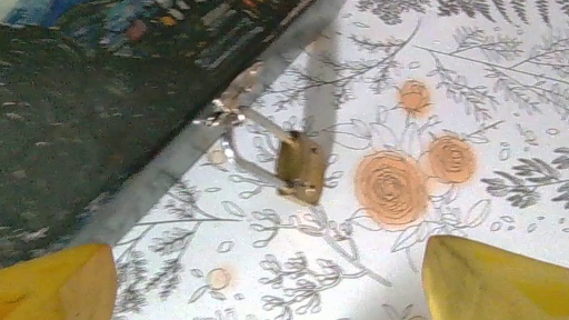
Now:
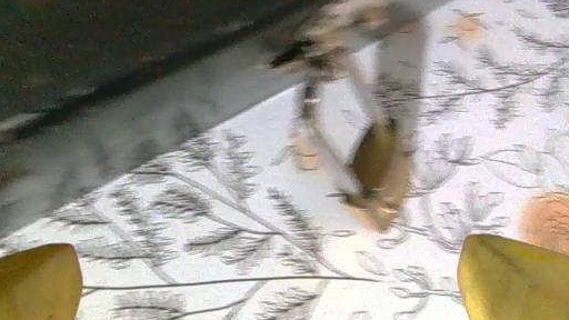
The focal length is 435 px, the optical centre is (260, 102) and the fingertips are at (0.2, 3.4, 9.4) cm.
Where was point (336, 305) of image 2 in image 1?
[207, 238]
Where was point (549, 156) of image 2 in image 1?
[379, 125]
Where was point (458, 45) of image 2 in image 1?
[306, 52]
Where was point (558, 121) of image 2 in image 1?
[386, 100]
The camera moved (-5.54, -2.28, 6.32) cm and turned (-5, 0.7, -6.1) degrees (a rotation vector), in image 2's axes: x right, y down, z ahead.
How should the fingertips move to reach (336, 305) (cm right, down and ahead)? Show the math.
Match in image 1: (207, 238)
Lens distortion: small
Without the rotation = (207, 238) rotated by (5, -0.7, 6.1) degrees = (191, 191)
Shift in x = 191 − 336 = -145 px
Pixels from centre = 191 − 260 = -69 px
Depth = (focal length × move right − pixels from centre × move ahead) / shift = (435 × (-5.54) − (-69) × 6.32) / (-145) = (-2409.9 − (-436.08)) / (-145) = -1973.82 / (-145) = 13.6 cm
Right of the camera = (x − centre x) × depth / focal length = (336 − 260) × 13.6 / 435 = 2.4 cm
Down from the camera = (y − centre y) × depth / focal length = (305 − 102) × 13.6 / 435 = 6.3 cm
From the fingertips = (right, down, depth) − fingertips = (2.4, 6.3, 13.6) − (0.2, 3.4, 9.4) = (2.2, 2.9, 4.2) cm
Between the fingers? no
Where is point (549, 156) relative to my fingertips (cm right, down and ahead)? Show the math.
Match in image 1: (379, 125)
Lens distortion: small
Without the rotation = (379, 125) rotated by (5, -0.7, 6.1) degrees = (372, 99)
Shift in x = 372 − 549 = -177 px
Pixels from centre = 372 − 260 = 112 px
Depth = (focal length × move right − pixels from centre × move ahead) / shift = (435 × (-5.54) − 112 × 6.32) / (-177) = (-2409.9 − 707.84) / (-177) = -3117.74 / (-177) = 17.6 cm
Right of the camera ≈ 11.9 cm
Down from the camera ≈ 2.2 cm
From the fingertips = (right, down, depth) − fingertips = (11.9, 2.2, 17.6) − (0.2, 3.4, 9.4) = (11.7, -1.2, 8.2) cm
Between the fingers? no
